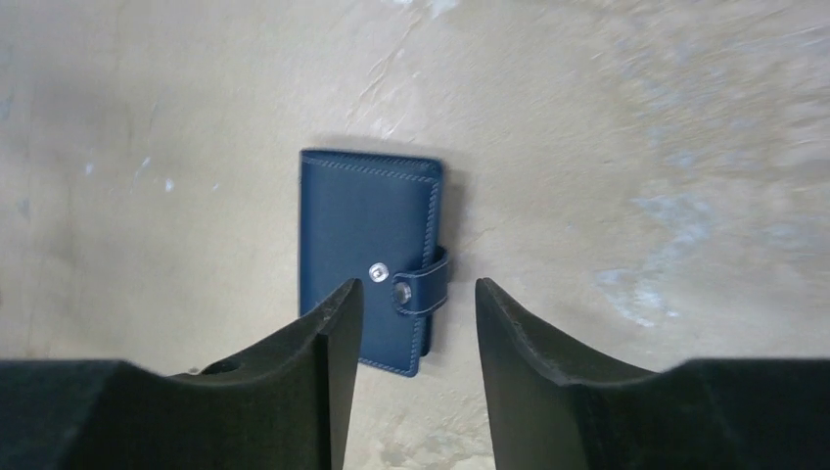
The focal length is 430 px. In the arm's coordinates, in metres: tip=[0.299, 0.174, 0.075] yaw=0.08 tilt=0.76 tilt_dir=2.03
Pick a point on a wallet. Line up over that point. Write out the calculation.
Wallet: at (370, 193)
Going straight down, the gripper lands at: (462, 248)
Offset right in the picture: about -0.040 m
Offset up in the picture: about 0.027 m
Picture right, in the arm's axes = (cos(yaw), sin(yaw)) = (cos(0.08), sin(0.08)) = (0.997, 0.080)
Picture up, in the arm's axes = (-sin(yaw), cos(yaw)) = (-0.080, 0.997)
Move = offset right * picture right + offset up * picture up = -0.040 * (0.997, 0.080) + 0.027 * (-0.080, 0.997) = (-0.042, 0.024) m
New position = tip + move = (0.299, 0.174) + (-0.042, 0.024) = (0.257, 0.198) m
Length of the move = sqrt((-0.042)^2 + 0.024^2) = 0.048 m
Lined up already (within 0.02 m)? 0.048 >= 0.02, so no
